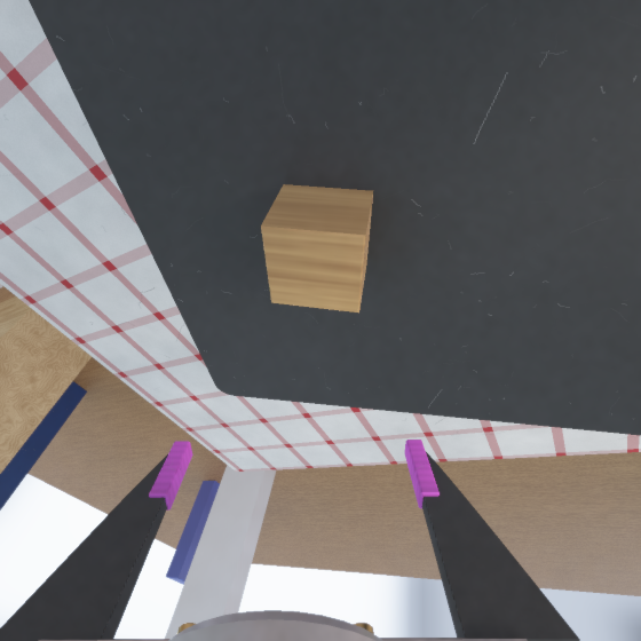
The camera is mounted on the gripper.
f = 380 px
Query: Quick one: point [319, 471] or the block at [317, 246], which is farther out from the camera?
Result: Out of the block at [317, 246] and point [319, 471], the one further from the camera is point [319, 471].
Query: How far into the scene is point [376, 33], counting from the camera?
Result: In camera coordinates, point [376, 33] has a depth of 14.5 cm.
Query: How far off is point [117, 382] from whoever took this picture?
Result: The camera sees point [117, 382] at a depth of 220.2 cm.
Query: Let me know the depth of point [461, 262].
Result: The depth at point [461, 262] is 20.8 cm.
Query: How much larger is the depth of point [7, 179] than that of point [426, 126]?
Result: The front-to-back separation from point [426, 126] back to point [7, 179] is 5.9 cm.
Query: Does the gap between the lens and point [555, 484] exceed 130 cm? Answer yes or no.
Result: yes
